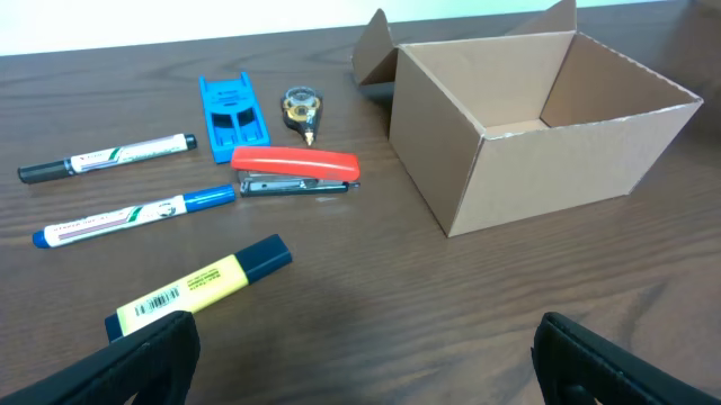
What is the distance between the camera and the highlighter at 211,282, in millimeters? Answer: 236 millimeters
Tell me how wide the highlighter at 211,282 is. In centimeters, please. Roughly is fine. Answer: 2 centimeters
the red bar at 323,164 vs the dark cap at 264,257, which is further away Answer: The red bar
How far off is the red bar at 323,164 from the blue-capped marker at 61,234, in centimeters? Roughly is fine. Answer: 20 centimeters
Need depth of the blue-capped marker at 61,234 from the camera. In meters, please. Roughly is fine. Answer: 0.26 meters
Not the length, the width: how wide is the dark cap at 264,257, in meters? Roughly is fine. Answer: 0.02 meters
